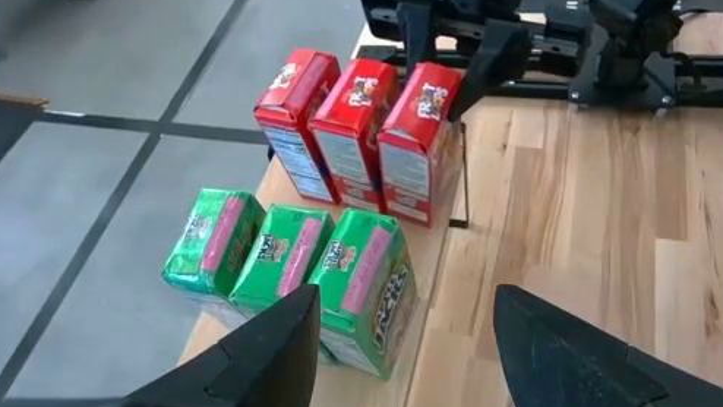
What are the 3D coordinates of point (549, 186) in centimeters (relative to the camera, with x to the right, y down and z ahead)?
(23.5, -2.1, 58.7)

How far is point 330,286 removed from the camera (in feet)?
0.880

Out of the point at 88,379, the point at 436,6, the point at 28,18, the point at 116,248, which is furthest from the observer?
the point at 28,18

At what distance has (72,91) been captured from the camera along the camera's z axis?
248.3cm

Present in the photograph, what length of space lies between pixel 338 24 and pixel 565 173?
193.9 centimetres

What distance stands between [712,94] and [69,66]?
293.7 centimetres

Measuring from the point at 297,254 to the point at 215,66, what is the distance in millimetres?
2265

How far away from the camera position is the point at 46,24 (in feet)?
9.643

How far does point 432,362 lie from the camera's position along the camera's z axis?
49.9 cm

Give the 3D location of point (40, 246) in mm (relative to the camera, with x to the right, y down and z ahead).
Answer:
(-1297, 176, 1916)

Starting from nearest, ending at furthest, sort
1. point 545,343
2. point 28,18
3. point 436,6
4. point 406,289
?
point 545,343
point 406,289
point 436,6
point 28,18

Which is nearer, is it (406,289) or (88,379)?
(406,289)

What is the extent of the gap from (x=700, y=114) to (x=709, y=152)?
0.063m

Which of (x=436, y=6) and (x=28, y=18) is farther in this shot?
(x=28, y=18)

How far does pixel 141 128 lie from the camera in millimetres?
2197

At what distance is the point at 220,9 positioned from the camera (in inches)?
103.34

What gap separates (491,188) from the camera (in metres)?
0.605

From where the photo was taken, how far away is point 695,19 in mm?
686

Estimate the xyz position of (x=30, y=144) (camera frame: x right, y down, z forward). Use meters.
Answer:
(-1.599, -0.284, 2.312)

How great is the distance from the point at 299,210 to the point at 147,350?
1477mm

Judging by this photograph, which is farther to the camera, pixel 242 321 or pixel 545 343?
pixel 242 321

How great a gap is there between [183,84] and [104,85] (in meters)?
0.470

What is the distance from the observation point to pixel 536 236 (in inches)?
21.82
